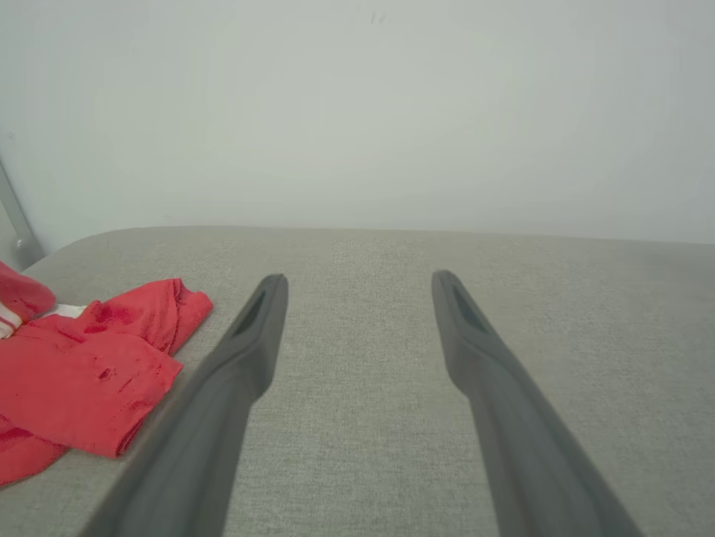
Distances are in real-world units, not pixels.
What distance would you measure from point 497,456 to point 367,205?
23.68 inches

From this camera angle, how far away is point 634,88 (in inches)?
20.71

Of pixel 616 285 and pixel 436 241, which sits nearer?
pixel 616 285

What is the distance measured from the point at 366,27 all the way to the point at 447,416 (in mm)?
524

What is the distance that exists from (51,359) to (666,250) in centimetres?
61.2

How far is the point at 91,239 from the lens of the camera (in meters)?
0.474

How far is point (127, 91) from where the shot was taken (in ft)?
1.868

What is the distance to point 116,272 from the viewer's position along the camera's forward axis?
0.378 m

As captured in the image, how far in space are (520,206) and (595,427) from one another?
0.487 metres

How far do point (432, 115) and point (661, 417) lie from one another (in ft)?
1.602

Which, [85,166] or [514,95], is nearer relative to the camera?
[514,95]

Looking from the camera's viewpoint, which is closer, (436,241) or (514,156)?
(436,241)

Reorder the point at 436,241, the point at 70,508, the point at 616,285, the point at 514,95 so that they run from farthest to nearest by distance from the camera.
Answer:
the point at 514,95 > the point at 436,241 > the point at 616,285 > the point at 70,508

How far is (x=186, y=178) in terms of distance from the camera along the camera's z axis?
0.641 m

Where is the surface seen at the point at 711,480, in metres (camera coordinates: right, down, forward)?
(0.202, 0.122, 0.190)

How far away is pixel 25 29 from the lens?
20.80 inches

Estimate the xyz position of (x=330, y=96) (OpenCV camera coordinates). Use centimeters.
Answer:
(-4.3, -26.7, 55.8)

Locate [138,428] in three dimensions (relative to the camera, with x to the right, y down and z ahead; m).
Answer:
(-0.129, 0.094, 0.219)

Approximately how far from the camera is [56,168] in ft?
2.114

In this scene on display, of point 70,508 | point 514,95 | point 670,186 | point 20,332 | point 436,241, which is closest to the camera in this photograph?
point 70,508

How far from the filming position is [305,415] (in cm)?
23.0

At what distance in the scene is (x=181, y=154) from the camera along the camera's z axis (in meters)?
0.618

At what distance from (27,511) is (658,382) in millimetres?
392
